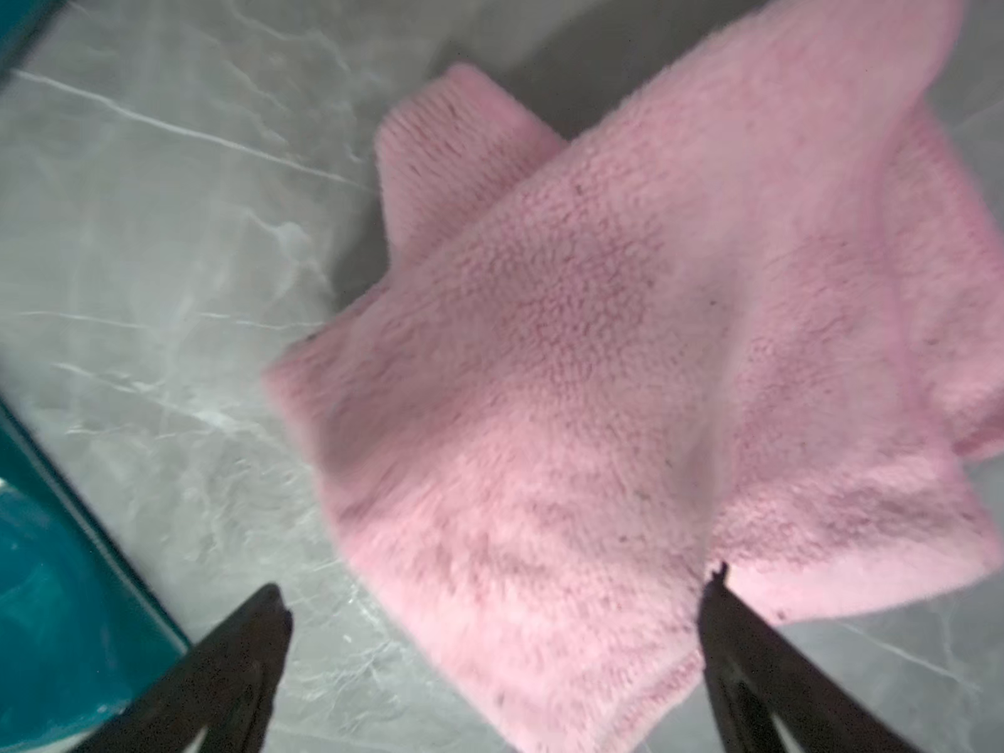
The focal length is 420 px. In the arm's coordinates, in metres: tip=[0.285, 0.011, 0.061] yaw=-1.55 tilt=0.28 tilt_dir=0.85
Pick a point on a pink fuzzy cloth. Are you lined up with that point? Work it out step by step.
Pink fuzzy cloth: pixel (764, 364)
Going straight down, the gripper lands at: (490, 547)
Error right in the image ~ 0.069 m
Error up in the image ~ 0.045 m
Image right, in the arm's axes = (cos(yaw), sin(yaw)) = (cos(-1.55), sin(-1.55)) = (0.021, -1.000)
Image up, in the arm's axes = (-sin(yaw), cos(yaw)) = (1.000, 0.021)
Move = error right * image right + error up * image up = 0.069 * (0.021, -1.000) + 0.045 * (1.000, 0.021) = (0.046, -0.068) m
Goal = tip + move = (0.285, 0.011) + (0.046, -0.068) = (0.331, -0.057) m
Length of the move = sqrt(0.046**2 + (-0.068)**2) = 0.082 m
Lined up (within 0.02 m)? 0.082 >= 0.02, so no
